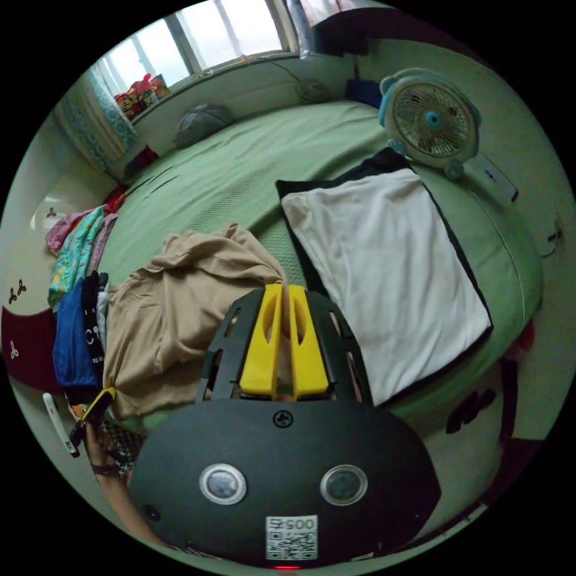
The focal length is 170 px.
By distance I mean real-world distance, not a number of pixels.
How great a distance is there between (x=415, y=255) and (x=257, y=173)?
418mm

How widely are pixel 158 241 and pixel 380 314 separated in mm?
531

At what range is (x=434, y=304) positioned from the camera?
0.580 feet

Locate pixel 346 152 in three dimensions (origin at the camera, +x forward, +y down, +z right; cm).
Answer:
(31.8, -35.1, 14.1)

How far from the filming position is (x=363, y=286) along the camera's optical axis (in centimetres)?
19.4

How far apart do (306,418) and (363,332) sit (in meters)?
0.150

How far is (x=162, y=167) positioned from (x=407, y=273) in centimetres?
134.9

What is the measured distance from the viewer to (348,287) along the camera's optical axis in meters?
0.194

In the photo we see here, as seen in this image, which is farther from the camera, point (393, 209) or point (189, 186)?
point (189, 186)

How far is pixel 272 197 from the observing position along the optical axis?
1.105 ft

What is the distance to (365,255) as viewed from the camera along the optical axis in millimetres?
207

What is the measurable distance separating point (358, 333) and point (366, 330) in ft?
0.037

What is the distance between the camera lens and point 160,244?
35.7 centimetres

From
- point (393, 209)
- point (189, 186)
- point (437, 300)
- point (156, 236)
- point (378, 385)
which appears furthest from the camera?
point (189, 186)

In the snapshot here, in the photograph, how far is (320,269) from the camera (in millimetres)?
216

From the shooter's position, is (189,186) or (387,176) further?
(189,186)

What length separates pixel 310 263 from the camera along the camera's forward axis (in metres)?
0.237

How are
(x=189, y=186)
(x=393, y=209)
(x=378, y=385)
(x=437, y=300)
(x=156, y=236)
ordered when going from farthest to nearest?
(x=189, y=186) → (x=156, y=236) → (x=393, y=209) → (x=437, y=300) → (x=378, y=385)

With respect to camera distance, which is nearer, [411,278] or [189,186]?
[411,278]

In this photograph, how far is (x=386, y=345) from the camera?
0.557 ft

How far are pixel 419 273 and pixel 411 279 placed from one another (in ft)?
0.059

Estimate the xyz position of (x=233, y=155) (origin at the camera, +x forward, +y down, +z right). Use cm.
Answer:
(49.3, -52.6, -21.9)

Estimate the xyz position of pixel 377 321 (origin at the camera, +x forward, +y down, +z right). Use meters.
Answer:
(0.178, 0.034, 0.101)
